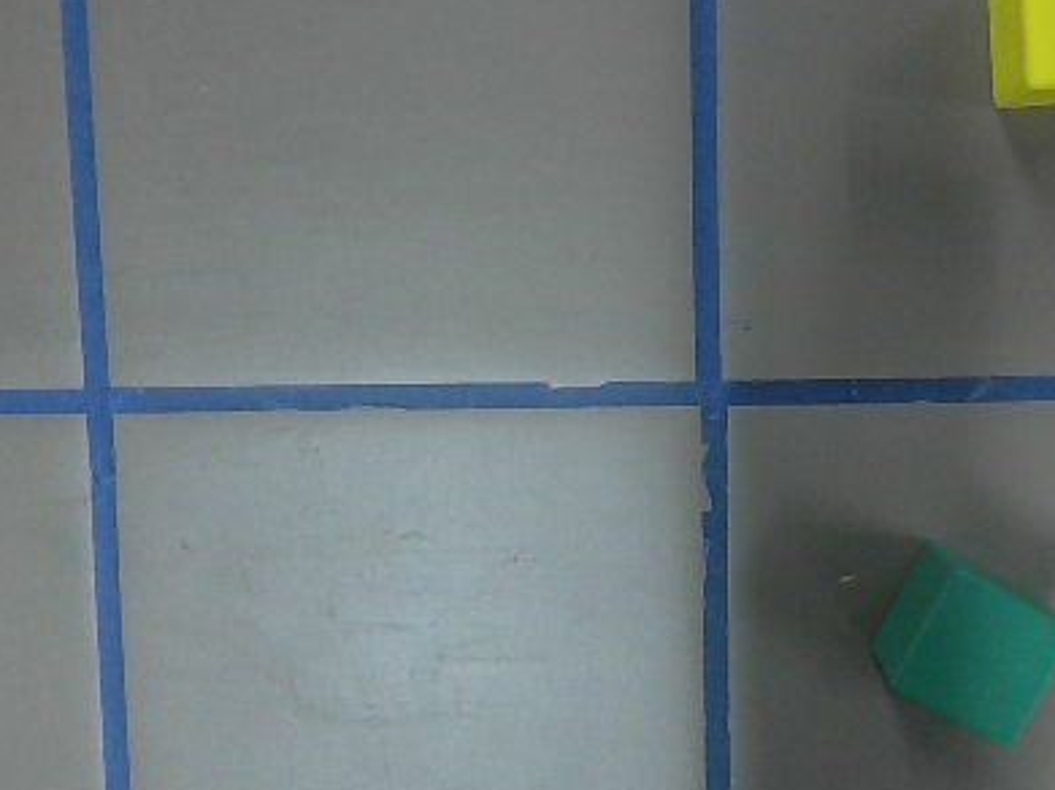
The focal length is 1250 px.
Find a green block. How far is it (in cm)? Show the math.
Location: (972, 647)
Edge pixels: (893, 605), (1045, 686)
Span in pixels = √((1045 − 893)² + (686 − 605)²) = 172 px
Real span ≈ 6.0 cm
Depth = focal length × real span / span in pixels = 1250 × 6.0 / 172 = 43.6 cm
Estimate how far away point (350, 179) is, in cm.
47.5
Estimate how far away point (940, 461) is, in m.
0.48
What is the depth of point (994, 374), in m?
0.48
